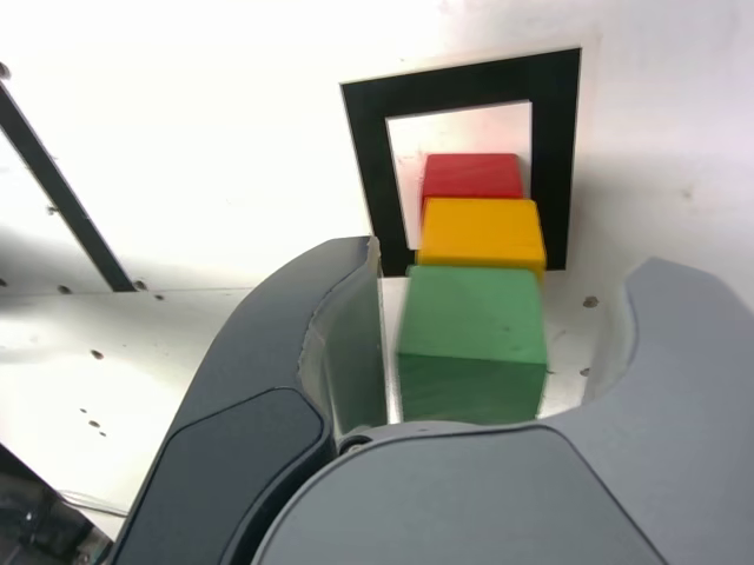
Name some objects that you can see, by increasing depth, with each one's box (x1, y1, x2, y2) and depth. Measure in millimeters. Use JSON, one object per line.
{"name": "yellow block", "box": [418, 198, 545, 280], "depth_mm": 156}
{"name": "red block", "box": [422, 154, 523, 211], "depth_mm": 193}

